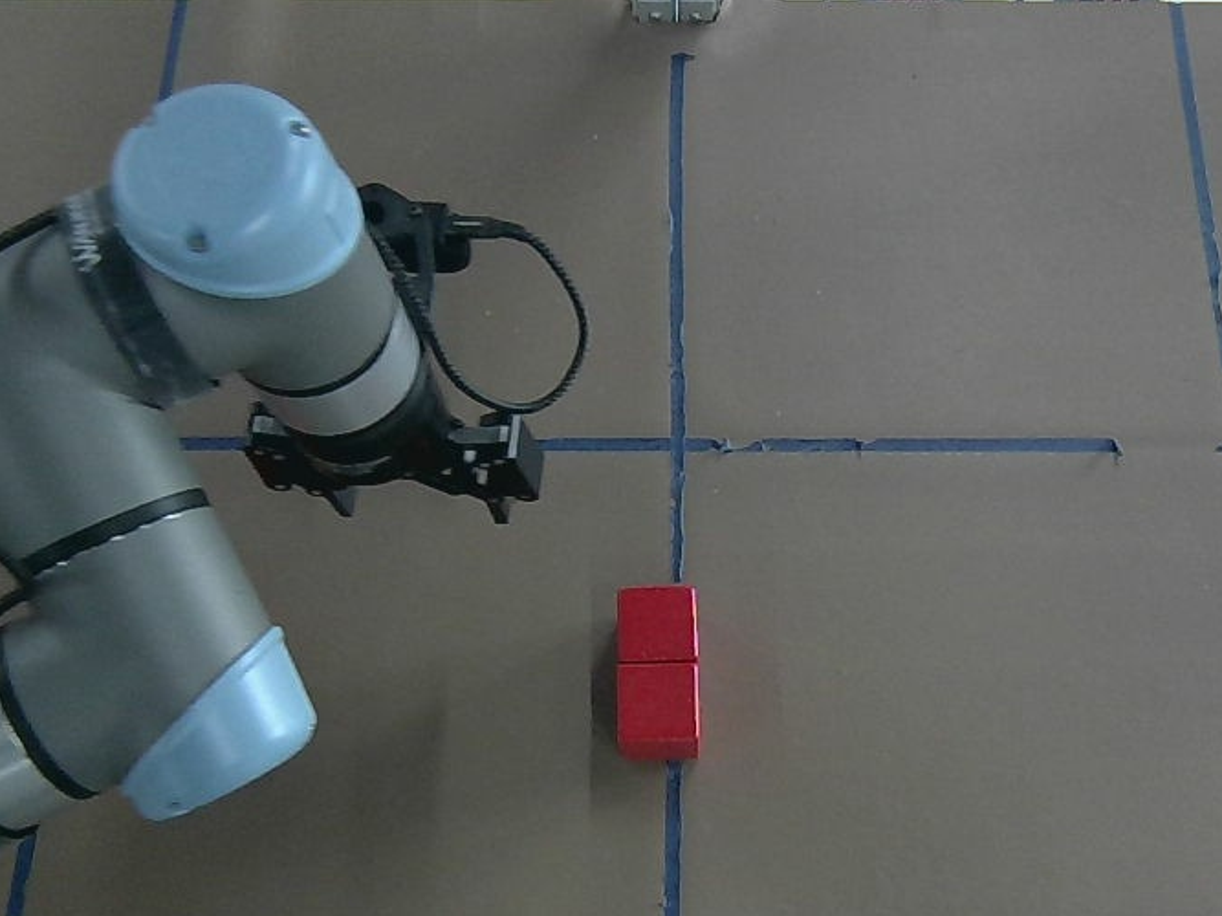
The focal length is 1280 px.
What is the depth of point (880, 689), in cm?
83.5
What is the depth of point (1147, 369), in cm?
92.7
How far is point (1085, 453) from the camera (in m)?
0.898
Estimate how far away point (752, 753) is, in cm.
82.1
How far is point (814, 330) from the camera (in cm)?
93.3
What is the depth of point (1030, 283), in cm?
94.4
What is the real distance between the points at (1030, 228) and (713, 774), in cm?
48.5
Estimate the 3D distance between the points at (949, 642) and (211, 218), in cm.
55.3
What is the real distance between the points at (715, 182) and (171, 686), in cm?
64.9
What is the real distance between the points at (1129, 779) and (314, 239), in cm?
59.8
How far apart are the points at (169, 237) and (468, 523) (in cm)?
44.5
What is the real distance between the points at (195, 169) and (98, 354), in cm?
7.6
